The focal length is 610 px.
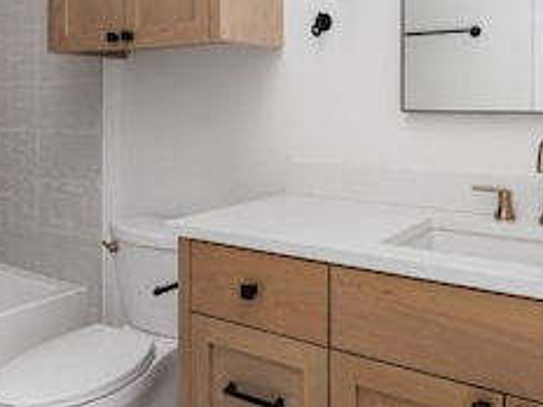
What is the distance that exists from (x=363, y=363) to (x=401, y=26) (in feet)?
2.84

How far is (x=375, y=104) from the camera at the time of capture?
1.64 m

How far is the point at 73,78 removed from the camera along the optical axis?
2.28 metres

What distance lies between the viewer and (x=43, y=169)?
95.7 inches

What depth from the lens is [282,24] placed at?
5.74 feet

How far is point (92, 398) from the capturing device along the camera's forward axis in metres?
1.59

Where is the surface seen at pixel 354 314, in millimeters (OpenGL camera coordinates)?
(149, -188, -1151)

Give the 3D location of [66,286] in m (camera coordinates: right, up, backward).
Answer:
(-0.76, -0.29, -2.35)

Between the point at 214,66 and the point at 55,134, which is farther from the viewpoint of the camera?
the point at 55,134

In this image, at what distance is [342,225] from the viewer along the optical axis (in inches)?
53.4

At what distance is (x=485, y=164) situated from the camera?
4.92ft

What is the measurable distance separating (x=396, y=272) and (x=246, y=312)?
0.35 metres

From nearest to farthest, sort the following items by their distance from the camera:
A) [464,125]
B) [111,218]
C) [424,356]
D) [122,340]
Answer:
[424,356], [464,125], [122,340], [111,218]

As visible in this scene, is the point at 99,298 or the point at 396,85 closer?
the point at 396,85

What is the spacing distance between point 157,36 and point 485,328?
44.4 inches

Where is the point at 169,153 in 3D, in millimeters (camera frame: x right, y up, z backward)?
(-350, 186, -2088)

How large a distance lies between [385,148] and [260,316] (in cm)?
62

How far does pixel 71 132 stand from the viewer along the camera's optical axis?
7.61 ft

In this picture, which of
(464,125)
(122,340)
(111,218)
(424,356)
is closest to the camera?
(424,356)

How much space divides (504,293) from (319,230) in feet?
1.36

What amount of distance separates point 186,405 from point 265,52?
3.25 feet

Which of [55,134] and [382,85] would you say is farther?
[55,134]

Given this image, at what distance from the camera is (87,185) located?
230cm
